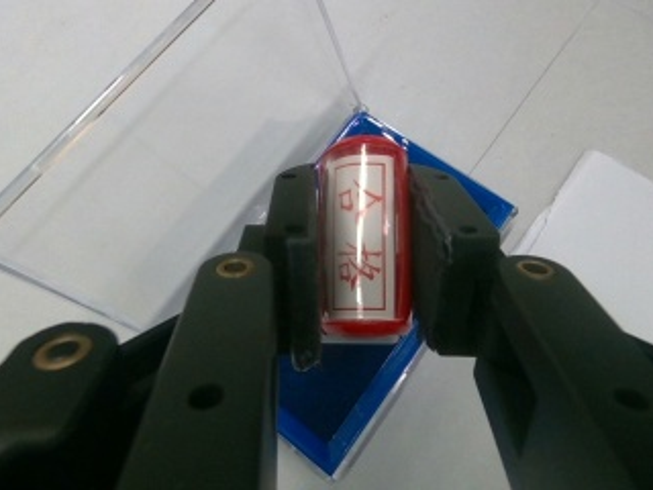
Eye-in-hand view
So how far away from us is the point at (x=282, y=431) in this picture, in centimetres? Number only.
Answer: 16.8
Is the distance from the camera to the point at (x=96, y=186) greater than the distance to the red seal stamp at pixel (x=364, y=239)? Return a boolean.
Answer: true
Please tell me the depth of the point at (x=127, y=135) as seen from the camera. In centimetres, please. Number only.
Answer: 22.4
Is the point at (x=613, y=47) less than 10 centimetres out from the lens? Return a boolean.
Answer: false
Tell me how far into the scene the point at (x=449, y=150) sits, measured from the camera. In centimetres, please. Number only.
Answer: 21.4
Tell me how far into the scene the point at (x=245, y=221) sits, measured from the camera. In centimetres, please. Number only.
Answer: 20.8
